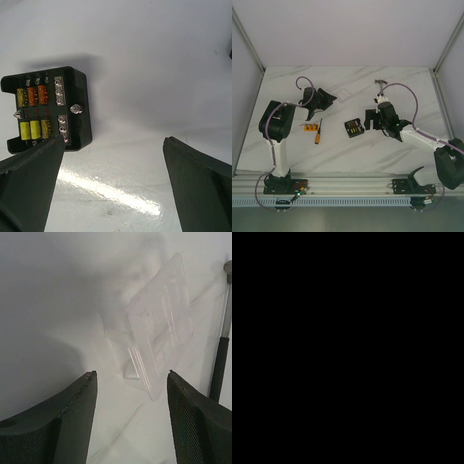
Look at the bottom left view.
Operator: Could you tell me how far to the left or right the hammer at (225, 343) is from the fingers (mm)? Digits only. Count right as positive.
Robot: +152
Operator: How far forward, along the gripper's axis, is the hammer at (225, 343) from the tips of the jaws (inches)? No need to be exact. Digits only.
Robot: 7
